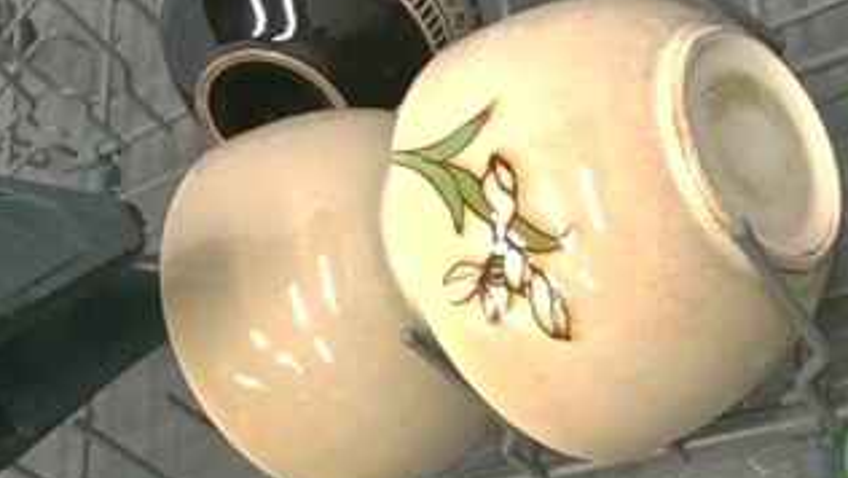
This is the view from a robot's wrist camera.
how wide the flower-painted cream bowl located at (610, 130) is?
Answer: 10.5 cm
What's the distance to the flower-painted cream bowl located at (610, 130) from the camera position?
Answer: 24.1 cm
